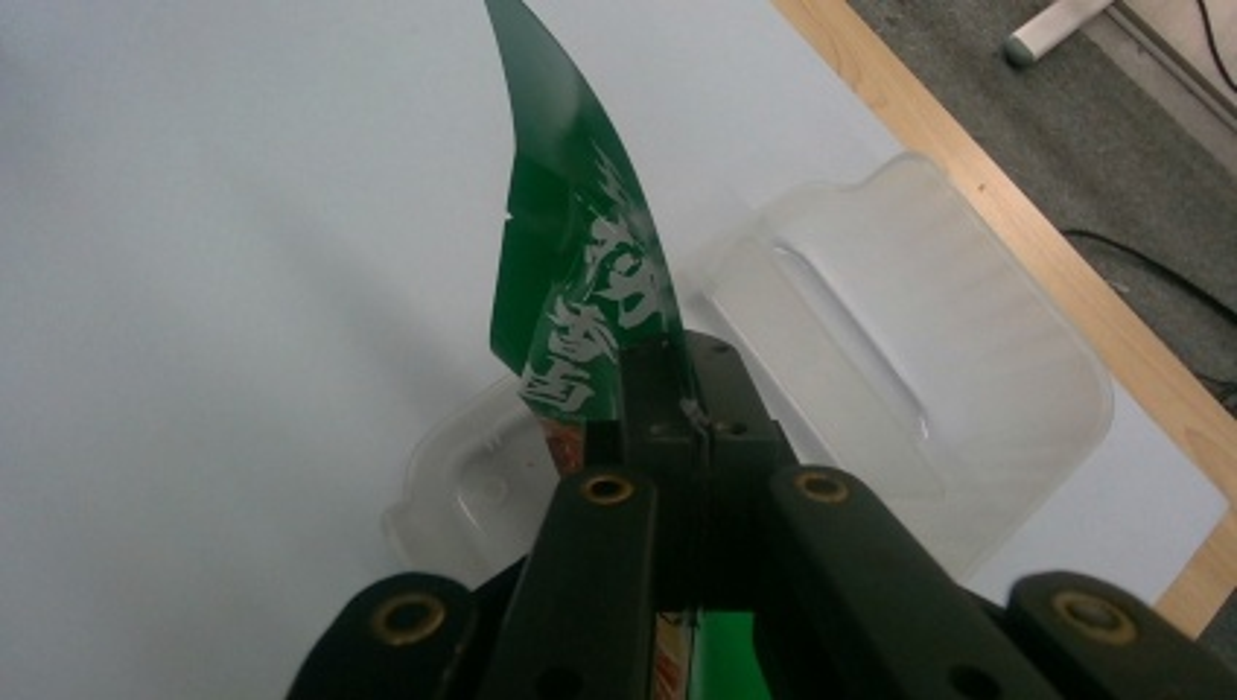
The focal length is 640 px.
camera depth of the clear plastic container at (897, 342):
31.6cm
